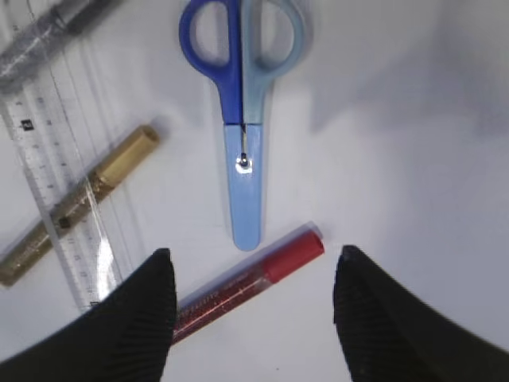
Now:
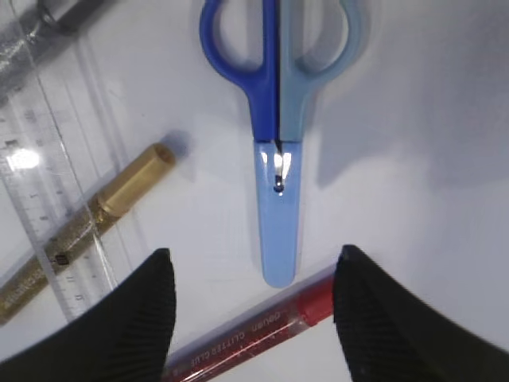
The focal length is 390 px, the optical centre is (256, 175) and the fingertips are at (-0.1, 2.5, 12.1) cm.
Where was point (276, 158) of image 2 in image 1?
[241, 138]
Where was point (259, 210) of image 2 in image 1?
[229, 184]
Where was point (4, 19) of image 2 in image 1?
[25, 21]
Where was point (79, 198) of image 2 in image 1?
[81, 170]
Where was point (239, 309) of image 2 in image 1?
[214, 270]
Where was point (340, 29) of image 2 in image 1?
[289, 33]
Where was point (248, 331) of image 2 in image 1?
[221, 289]
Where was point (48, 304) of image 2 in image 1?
[50, 264]
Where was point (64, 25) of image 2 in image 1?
[71, 28]
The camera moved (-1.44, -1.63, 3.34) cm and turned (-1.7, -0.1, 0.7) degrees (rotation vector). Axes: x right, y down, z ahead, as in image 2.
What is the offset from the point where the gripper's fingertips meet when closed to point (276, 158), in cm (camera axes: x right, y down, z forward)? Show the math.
Match in image 1: (241, 138)
Lens distortion: small
Without the rotation = (241, 138) rotated by (1.7, 0.1, -0.7) degrees = (241, 126)
Disparity in x = 241 - 276 = -35 px
Pixels from centre = 241 - 256 = -15 px
Depth = (focal length · move right - pixels from centre · move ahead) / disparity = (390 · (-1.44) - (-15) · 3.34) / (-35) = (-561.6 - (-50.1)) / (-35) = -511.5 / (-35) = 14.6 cm
Right of the camera = (x - centre x) · depth / focal length = (276 - 256) · 14.6 / 390 = 0.7 cm
Down from the camera = (y - centre y) · depth / focal length = (158 - 175) · 14.6 / 390 = -0.6 cm
From the fingertips = (right, down, depth) - fingertips = (0.7, -0.6, 14.6) - (-0.1, 2.5, 12.1) = (0.8, -3.1, 2.5) cm
Between the fingers? no
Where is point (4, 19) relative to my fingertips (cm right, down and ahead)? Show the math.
Match in image 1: (25, 21)
Lens distortion: small
Without the rotation = (25, 21) rotated by (1.7, 0.1, -0.7) degrees = (21, 11)
Disparity in x = 21 - 4 = 17 px
Pixels from centre = 21 - 256 = -235 px
Depth = (focal length · move right - pixels from centre · move ahead) / disparity = (390 · (-1.44) - (-235) · 3.34) / 17 = (-561.6 - (-784.9)) / 17 = 223.3 / 17 = 13.1 cm
Right of the camera = (x - centre x) · depth / focal length = (4 - 256) · 13.1 / 390 = -8.5 cm
Down from the camera = (y - centre y) · depth / focal length = (19 - 175) · 13.1 / 390 = -5.2 cm
From the fingertips = (right, down, depth) - fingertips = (-8.5, -5.2, 13.1) - (-0.1, 2.5, 12.1) = (-8.4, -7.7, 1.0) cm
Between the fingers? no
